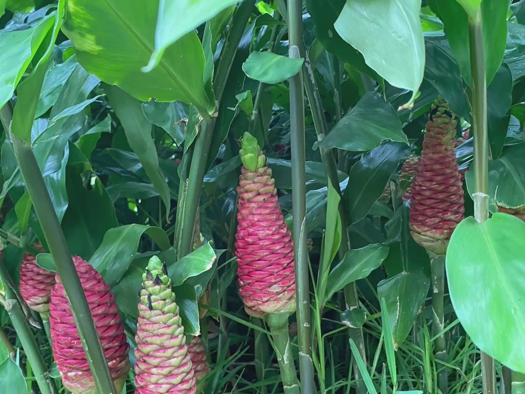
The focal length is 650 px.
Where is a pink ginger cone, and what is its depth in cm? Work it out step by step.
Position in the image: (262, 239)
Opposite edges: (249, 134), (270, 311)
Apparent size = √((270 − 249)² + (311 − 134)²) = 178 px
Real size ≈ 18.1 cm
Distance = focal length × real size / apparent size = 650 × 18.1 / 178 = 66.1 cm
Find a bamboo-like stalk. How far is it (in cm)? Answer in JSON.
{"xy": [22, 329], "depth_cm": 69.9}
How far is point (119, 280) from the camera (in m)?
0.725
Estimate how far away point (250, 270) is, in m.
0.674
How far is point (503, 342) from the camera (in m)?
0.472
